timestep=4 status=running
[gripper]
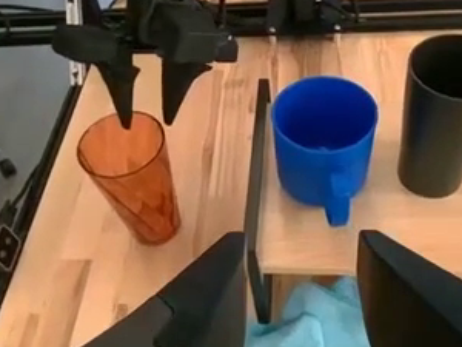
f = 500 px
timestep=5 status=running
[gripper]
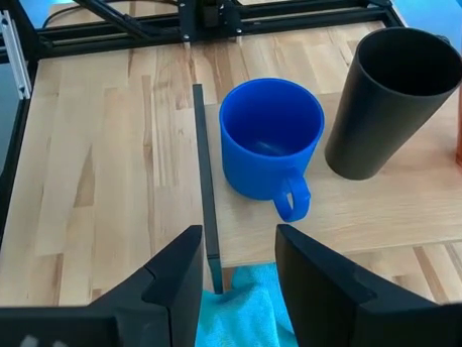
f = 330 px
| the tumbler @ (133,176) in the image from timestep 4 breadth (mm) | 78 |
